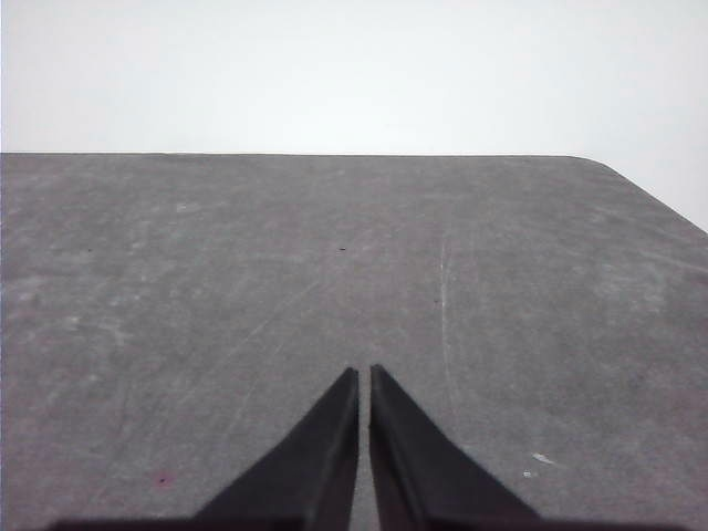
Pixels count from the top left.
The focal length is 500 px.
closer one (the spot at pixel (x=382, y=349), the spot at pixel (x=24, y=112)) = the spot at pixel (x=382, y=349)
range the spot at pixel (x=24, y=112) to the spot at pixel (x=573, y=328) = 28.3 in
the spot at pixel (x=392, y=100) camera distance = 26.9 in
